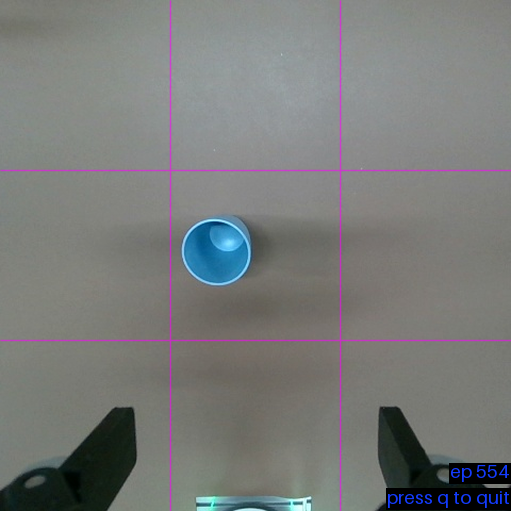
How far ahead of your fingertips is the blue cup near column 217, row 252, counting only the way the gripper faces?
Approx. 0.403 m.
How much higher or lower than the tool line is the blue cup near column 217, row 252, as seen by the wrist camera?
Up by 0.037 m.
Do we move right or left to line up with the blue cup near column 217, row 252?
Left.
